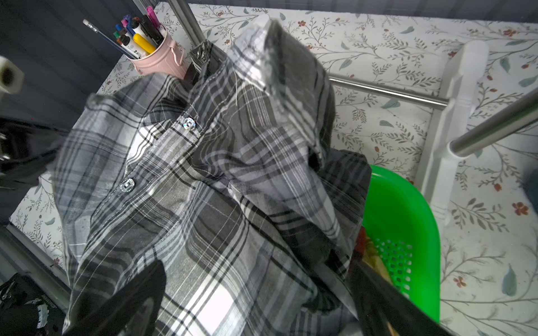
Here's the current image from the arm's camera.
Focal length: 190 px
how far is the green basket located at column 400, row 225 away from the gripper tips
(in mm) approximately 197 millimeters
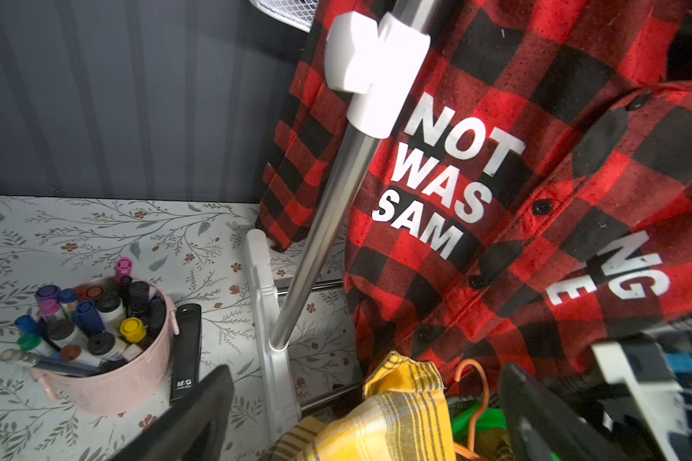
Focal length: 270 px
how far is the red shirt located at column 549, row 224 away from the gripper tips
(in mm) approximately 194 millimeters
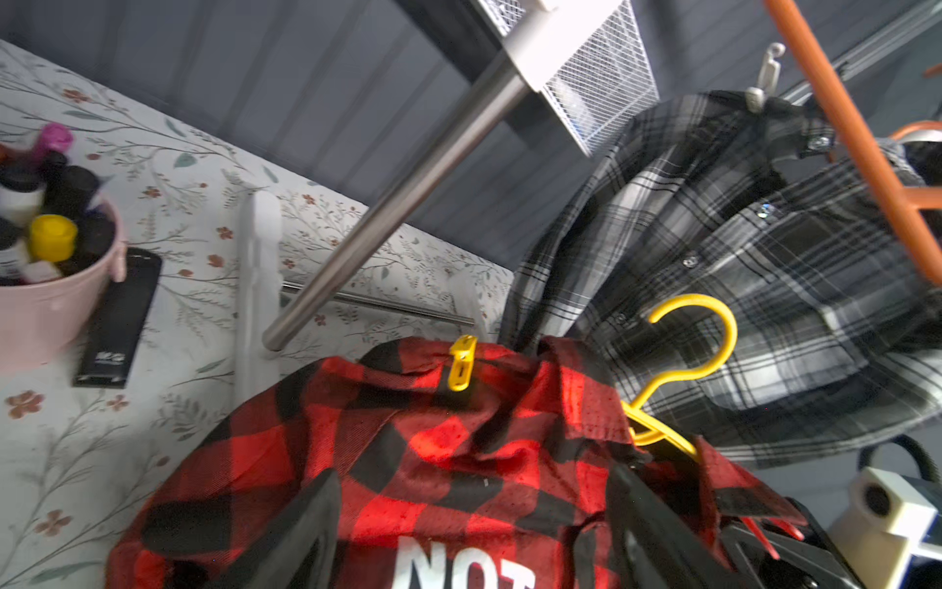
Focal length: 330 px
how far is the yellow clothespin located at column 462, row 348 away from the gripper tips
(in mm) approximately 132 millimeters
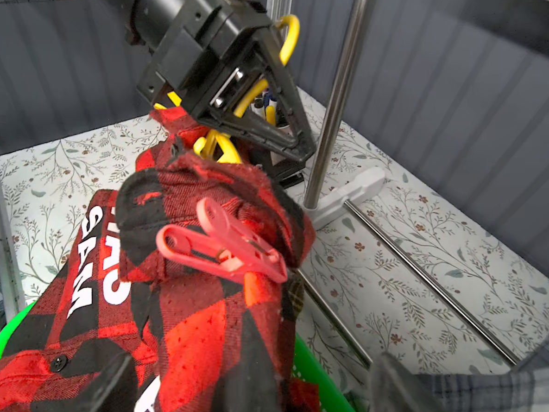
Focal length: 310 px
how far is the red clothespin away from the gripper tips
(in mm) approximately 42 millimeters
